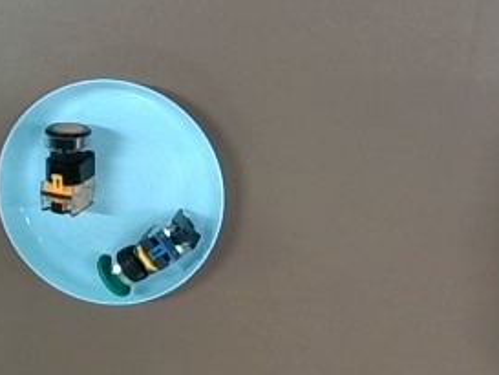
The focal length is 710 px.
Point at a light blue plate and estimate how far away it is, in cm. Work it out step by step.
Position in the image: (158, 167)
Endpoints: (110, 81), (110, 304)
Size in the image = 304 - 81 = 223 px
Actual size ~ 18.2 cm
Distance = focal length * actual size / size in the image = 710 * 18.2 / 223 = 57.9 cm
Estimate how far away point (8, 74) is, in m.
0.570
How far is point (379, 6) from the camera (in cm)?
54.9
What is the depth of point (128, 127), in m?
0.572
